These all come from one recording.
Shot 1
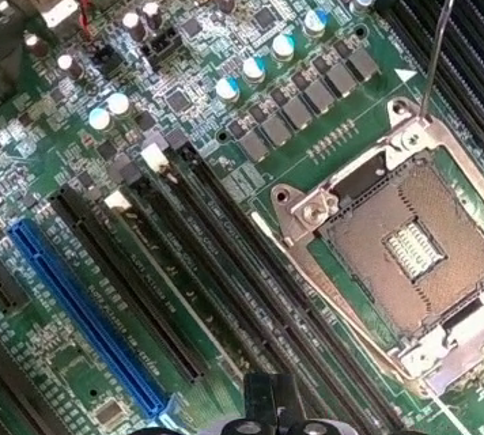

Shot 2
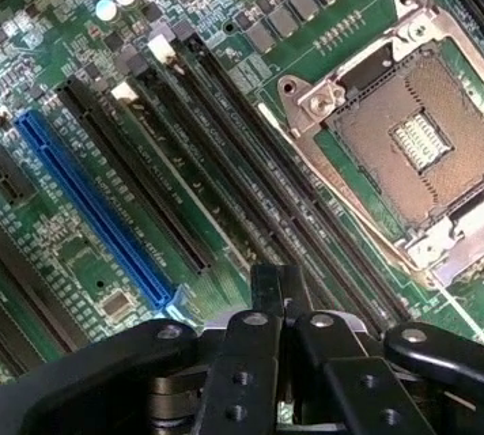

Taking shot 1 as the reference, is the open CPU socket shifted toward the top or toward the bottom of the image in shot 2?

toward the top

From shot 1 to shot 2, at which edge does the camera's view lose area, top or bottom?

top

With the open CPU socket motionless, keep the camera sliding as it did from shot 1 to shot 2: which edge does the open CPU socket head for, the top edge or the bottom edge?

the top edge

